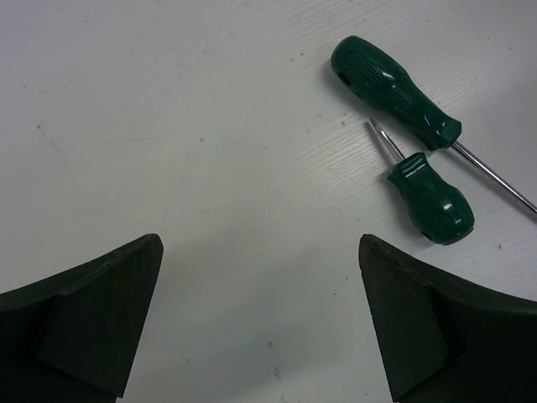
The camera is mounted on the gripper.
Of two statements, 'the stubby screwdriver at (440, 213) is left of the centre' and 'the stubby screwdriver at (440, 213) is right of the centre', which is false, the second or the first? the first
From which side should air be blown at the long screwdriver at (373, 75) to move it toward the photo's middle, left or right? right
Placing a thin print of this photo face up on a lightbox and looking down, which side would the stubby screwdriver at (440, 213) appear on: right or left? right
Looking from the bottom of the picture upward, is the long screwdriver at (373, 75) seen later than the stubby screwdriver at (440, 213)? yes
